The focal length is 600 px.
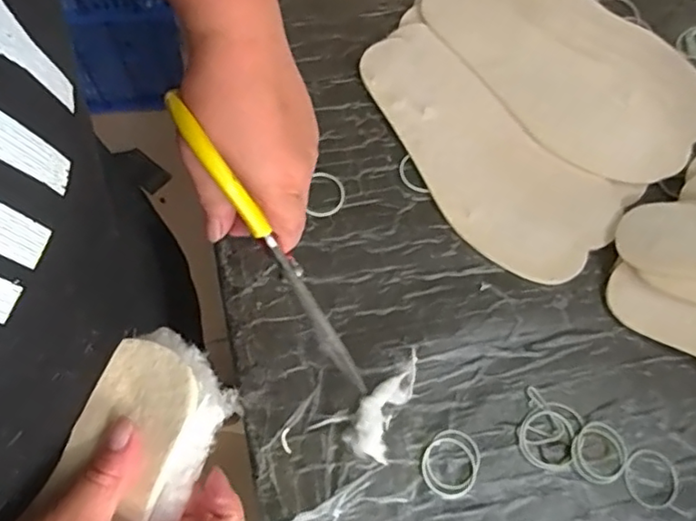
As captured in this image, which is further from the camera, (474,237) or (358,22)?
(358,22)

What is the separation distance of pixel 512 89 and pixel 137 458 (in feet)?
1.472

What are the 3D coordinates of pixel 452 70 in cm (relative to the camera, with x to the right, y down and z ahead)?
(9.8, -17.8, 56.4)

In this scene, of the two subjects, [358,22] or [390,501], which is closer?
[390,501]

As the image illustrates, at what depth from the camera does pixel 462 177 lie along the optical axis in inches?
20.92

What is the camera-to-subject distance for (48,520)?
9.82 inches

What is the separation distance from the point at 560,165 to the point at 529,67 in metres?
0.098

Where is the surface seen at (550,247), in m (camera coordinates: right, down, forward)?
(0.173, -0.011, 0.515)

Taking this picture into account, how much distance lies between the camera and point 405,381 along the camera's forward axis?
46.3cm

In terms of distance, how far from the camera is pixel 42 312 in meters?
0.217

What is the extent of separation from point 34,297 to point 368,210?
13.37 inches

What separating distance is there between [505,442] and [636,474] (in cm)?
10.1

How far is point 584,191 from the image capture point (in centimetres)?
53.1

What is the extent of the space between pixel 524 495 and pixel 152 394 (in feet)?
0.969

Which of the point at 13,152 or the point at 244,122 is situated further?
the point at 244,122

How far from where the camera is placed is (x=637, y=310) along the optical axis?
49.5cm

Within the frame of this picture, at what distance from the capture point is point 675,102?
21.41 inches

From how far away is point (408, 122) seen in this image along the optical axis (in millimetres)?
547

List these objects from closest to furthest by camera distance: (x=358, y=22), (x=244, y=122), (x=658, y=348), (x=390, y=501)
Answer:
(x=244, y=122) → (x=390, y=501) → (x=658, y=348) → (x=358, y=22)

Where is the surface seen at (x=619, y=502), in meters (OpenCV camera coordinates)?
(0.202, 0.180, 0.449)

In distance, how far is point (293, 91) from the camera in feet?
1.087

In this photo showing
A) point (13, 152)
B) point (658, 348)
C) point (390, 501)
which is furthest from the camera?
point (658, 348)

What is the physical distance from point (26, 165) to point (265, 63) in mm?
149
